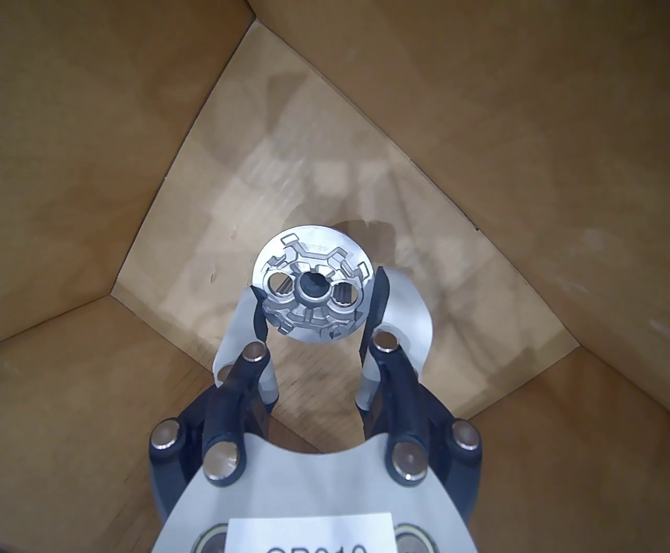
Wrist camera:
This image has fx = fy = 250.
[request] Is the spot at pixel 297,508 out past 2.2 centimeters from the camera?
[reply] yes
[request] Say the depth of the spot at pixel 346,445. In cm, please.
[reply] 22.8
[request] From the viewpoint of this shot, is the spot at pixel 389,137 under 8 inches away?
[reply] yes
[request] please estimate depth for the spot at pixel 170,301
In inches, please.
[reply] 7.7
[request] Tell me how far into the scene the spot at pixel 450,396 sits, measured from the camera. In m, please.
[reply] 0.197
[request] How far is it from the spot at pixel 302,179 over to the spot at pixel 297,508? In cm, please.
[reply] 14.8
